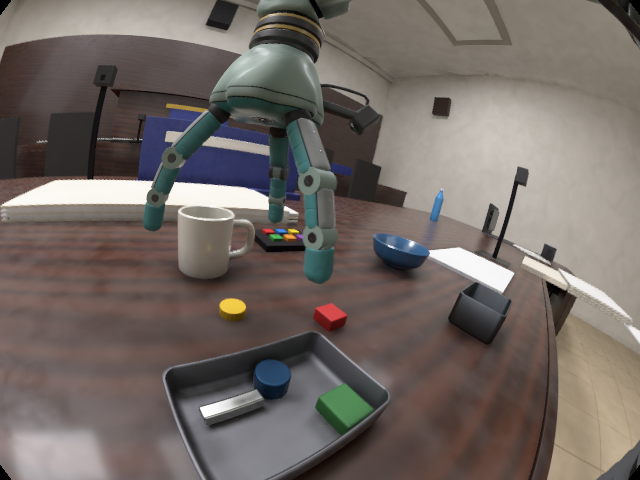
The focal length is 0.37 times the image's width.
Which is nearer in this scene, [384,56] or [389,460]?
[389,460]

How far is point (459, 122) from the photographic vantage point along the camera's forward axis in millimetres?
4162

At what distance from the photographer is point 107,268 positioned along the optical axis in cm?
21.8

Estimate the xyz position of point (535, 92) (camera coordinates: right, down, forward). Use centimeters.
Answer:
(433.1, -296.5, 261.6)

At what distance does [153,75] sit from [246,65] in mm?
3129

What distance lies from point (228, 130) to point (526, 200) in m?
4.88

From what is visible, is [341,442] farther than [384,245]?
No

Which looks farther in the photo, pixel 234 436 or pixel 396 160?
pixel 396 160

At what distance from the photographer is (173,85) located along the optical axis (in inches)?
79.18

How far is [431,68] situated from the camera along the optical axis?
4162 mm

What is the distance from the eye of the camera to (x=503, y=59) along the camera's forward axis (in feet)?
8.37

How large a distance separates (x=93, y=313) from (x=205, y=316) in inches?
4.87

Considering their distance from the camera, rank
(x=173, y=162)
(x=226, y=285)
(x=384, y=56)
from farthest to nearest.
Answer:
(x=384, y=56), (x=226, y=285), (x=173, y=162)

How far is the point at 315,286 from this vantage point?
12.98 inches

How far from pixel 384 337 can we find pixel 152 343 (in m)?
0.23

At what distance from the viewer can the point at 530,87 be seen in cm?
267.2

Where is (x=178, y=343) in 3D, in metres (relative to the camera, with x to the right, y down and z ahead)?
(-0.122, 0.089, 0.164)

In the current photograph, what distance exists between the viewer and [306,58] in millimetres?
138

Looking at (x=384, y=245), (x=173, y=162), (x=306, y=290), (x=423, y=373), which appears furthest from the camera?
(x=384, y=245)

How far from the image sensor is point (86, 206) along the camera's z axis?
0.30 metres

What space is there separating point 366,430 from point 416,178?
5779 mm

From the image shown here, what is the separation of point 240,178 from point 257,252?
628 millimetres

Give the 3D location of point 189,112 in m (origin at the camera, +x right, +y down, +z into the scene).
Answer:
(-1.224, -1.195, 1.749)
